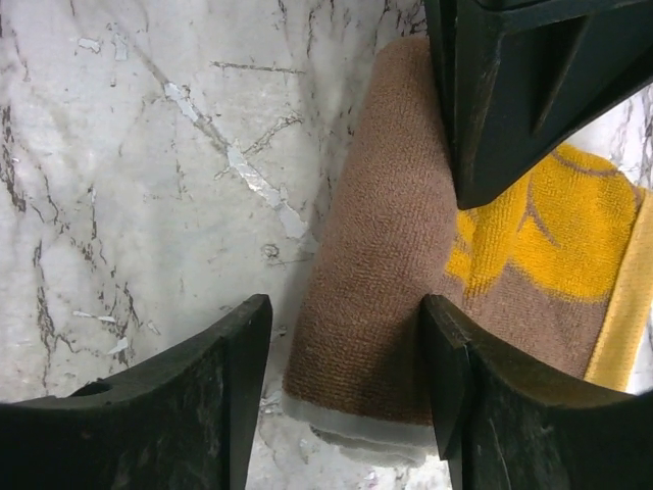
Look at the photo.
Can you tell how far pixel x=453, y=51 is from the camera? Reply in plain English. Answer: Relative to the camera, pixel x=453, y=51 sits at a depth of 13.1 cm.
Find the depth of pixel x=355, y=48. Reply in plain English. Answer: Relative to the camera, pixel x=355, y=48 sits at a depth of 16.9 cm.
Does the camera see pixel x=17, y=295 from a shorter distance than pixel x=461, y=432? Reply YES or NO. Answer: NO
